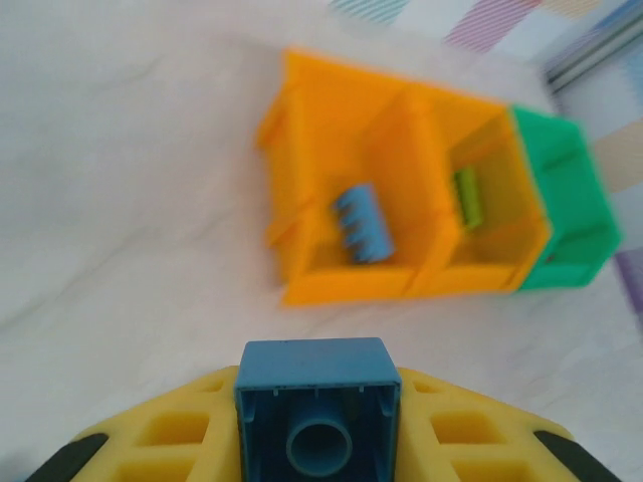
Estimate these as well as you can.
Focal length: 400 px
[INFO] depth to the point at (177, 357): 257 mm.
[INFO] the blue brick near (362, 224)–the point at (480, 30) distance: 380 mm.
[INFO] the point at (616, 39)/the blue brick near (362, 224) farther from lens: The point at (616, 39).
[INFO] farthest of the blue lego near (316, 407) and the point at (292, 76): The point at (292, 76).
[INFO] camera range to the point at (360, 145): 381 mm.
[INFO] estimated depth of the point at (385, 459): 63 mm.
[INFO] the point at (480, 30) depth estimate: 519 mm.
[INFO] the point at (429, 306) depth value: 364 mm.
